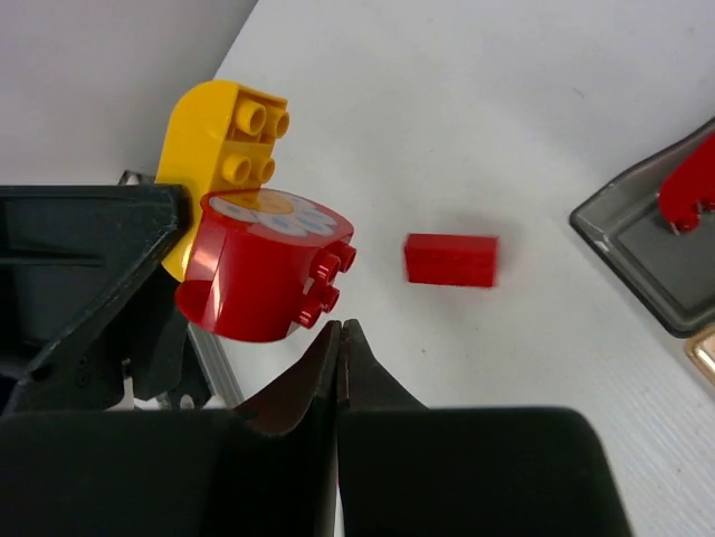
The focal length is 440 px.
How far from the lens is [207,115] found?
12.8 centimetres

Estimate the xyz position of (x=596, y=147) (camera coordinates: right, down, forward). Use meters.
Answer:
(0.155, -0.081, 0.286)

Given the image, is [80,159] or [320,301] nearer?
[320,301]

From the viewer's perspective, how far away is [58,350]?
14.8cm

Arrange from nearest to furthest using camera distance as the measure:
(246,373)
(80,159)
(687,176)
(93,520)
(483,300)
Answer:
(93,520) < (687,176) < (483,300) < (246,373) < (80,159)

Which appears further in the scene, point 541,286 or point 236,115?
point 541,286

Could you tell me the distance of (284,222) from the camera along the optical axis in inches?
5.26

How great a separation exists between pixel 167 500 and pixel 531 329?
303 millimetres

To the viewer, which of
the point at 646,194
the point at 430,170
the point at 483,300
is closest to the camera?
the point at 646,194

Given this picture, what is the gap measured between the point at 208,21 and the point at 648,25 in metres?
0.56

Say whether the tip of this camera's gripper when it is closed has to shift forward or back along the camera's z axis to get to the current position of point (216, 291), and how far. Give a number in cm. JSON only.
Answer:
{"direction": "back", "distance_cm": 2.9}

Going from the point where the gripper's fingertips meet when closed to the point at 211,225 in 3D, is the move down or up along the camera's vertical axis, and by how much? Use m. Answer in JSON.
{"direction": "up", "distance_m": 0.032}

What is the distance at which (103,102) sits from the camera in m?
0.62

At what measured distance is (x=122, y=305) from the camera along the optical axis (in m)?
0.15

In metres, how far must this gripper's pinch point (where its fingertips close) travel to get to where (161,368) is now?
0.11

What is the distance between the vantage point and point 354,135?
417 millimetres

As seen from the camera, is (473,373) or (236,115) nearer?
(236,115)

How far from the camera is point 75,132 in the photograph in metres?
0.63

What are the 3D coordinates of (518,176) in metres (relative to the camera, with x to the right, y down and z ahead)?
(0.114, -0.069, 0.316)

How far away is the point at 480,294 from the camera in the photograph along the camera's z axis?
1.071 ft

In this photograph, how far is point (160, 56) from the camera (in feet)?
2.01

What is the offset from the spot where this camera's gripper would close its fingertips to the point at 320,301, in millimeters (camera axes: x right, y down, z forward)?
(-6, -11, -20)

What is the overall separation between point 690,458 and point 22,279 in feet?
1.09

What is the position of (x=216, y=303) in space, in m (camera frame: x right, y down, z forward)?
(-0.039, 0.009, 0.121)

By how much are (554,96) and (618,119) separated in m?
0.05

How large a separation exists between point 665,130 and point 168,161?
28.0 cm

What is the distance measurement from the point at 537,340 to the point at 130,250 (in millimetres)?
257
